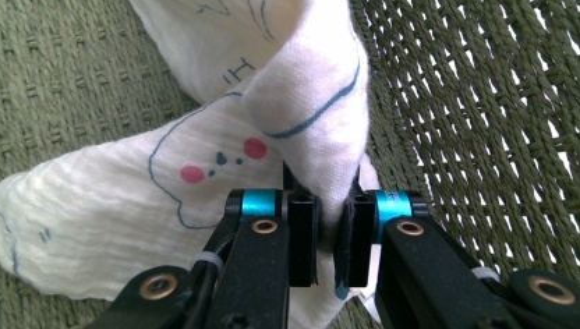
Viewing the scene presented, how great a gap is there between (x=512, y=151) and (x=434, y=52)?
6.4cm

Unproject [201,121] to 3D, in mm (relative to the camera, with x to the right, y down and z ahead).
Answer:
(-33, -16, 114)

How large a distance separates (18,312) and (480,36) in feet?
0.79

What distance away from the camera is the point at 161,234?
120mm

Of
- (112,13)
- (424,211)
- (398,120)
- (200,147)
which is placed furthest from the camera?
(398,120)

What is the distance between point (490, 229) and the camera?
0.520 feet

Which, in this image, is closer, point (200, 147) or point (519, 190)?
point (200, 147)

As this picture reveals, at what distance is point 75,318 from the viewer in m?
0.14

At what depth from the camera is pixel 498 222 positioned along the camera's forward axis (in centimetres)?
15.3

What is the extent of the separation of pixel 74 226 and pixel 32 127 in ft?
0.18

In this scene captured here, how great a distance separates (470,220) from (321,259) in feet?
0.39

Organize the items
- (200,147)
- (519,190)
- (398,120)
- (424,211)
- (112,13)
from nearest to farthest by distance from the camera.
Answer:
1. (424,211)
2. (200,147)
3. (519,190)
4. (112,13)
5. (398,120)

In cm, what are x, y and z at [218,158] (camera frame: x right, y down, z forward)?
(-2.7, -0.2, 11.2)

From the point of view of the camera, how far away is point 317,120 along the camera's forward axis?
76 mm

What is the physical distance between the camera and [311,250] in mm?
81

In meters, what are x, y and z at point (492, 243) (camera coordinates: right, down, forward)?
(0.107, 0.042, 0.159)

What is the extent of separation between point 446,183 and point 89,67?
0.677ft

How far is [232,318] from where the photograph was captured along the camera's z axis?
4.7 centimetres

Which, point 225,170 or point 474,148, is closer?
point 225,170

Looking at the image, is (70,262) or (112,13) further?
(112,13)

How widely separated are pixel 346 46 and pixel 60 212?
0.442 ft

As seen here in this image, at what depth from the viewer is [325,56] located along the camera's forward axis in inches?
2.85

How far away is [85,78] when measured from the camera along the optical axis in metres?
0.15
